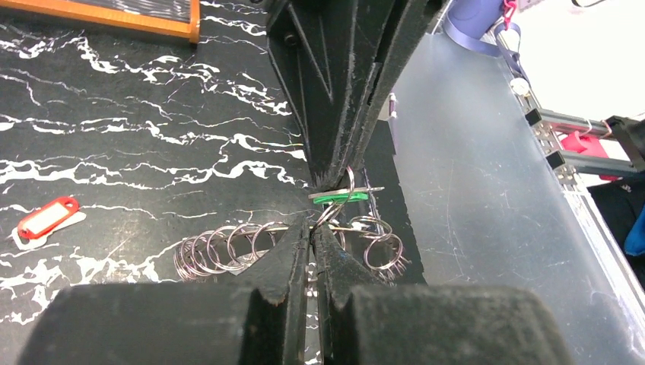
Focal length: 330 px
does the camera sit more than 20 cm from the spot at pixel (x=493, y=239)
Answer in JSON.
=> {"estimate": true}
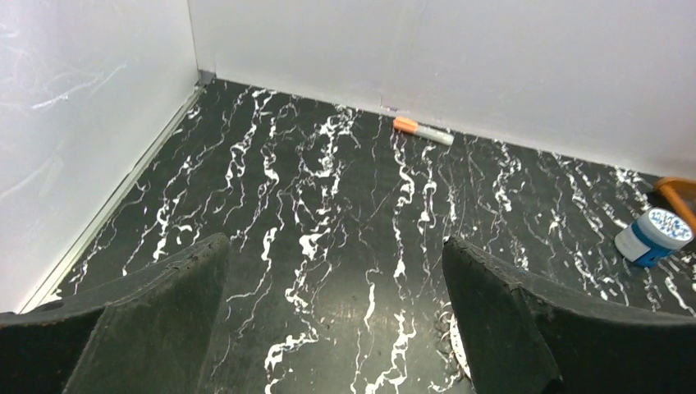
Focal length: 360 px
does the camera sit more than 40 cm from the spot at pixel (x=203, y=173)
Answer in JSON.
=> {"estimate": true}
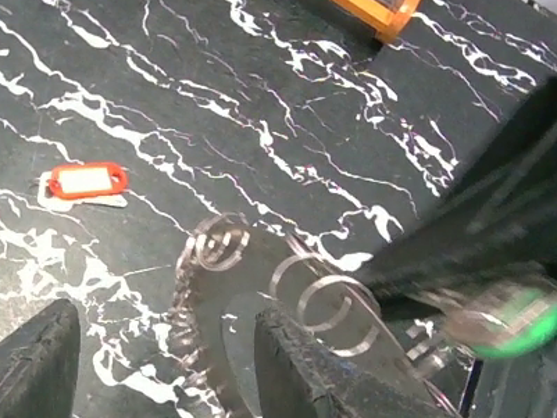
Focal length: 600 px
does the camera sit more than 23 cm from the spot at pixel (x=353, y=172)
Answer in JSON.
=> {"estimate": true}
